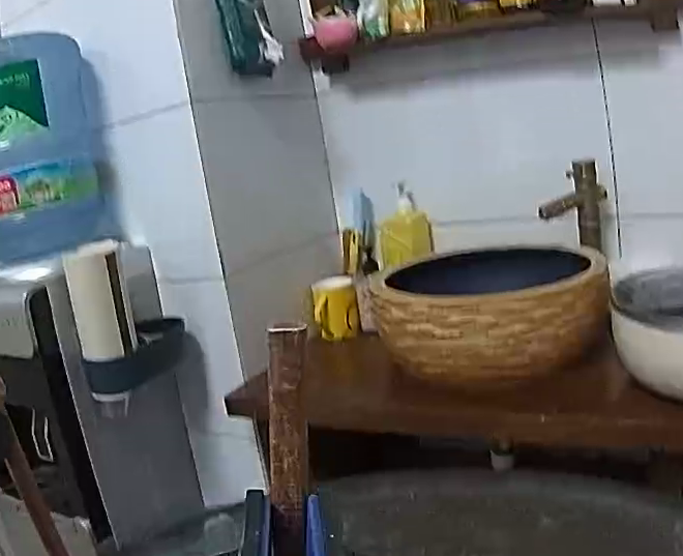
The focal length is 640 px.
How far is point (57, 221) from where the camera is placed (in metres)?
0.987

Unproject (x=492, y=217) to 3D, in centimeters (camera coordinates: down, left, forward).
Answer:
(-12.0, -29.5, 122.6)

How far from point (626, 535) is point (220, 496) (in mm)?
869

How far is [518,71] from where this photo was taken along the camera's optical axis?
1.130 m

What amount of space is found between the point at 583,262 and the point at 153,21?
0.807m

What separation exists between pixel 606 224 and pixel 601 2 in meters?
0.406

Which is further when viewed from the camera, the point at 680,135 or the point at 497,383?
the point at 680,135

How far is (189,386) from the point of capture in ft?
3.789

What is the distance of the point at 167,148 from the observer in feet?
3.406

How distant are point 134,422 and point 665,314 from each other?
34.23 inches

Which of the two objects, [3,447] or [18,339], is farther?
[18,339]

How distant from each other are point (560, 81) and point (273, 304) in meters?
0.679

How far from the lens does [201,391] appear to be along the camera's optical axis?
45.09 inches

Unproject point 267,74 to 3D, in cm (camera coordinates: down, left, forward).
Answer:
(-37.7, 13.0, 113.1)

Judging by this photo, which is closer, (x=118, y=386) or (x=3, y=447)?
(x=3, y=447)

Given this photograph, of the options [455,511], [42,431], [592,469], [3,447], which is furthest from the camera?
[42,431]

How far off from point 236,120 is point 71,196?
315 millimetres

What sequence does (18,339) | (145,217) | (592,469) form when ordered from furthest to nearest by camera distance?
(145,217), (18,339), (592,469)

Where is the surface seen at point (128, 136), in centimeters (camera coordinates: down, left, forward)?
(-25.7, 37.0, 106.8)

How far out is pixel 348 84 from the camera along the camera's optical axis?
1.296 metres

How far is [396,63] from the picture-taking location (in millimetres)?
1237

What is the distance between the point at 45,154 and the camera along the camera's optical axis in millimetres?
948

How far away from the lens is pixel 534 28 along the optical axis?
3.566 feet
